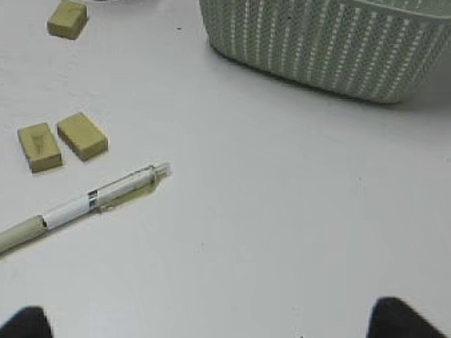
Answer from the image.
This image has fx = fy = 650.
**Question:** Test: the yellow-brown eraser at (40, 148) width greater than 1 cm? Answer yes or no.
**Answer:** Yes.

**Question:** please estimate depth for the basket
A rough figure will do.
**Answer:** 44 cm, roughly.

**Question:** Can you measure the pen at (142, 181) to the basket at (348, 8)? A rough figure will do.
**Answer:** My estimate is 18 cm.

